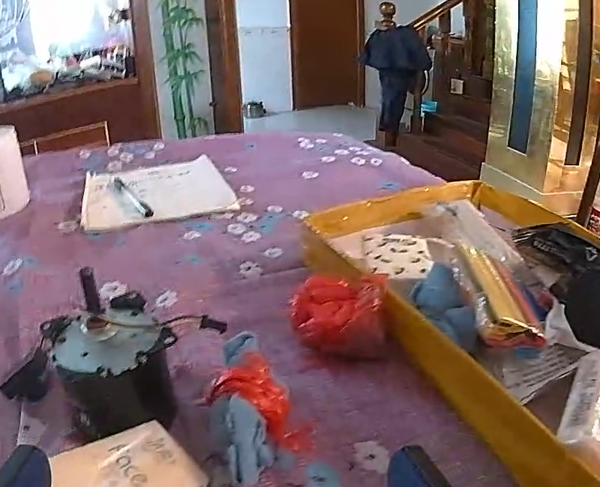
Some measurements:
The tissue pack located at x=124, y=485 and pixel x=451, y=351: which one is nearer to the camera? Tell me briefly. Pretty sure it's the tissue pack located at x=124, y=485.
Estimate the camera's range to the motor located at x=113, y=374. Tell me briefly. About 18.9 centimeters from the camera.
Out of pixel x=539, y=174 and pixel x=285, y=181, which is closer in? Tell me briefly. Going with pixel x=285, y=181.
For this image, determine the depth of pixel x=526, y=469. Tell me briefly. 18.6 centimeters, roughly.
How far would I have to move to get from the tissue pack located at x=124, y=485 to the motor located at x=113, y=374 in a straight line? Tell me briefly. Around 5.1 centimeters, point to point.
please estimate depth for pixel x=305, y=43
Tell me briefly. That's 473.8 centimeters.
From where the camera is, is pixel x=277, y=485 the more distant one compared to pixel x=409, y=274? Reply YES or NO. NO
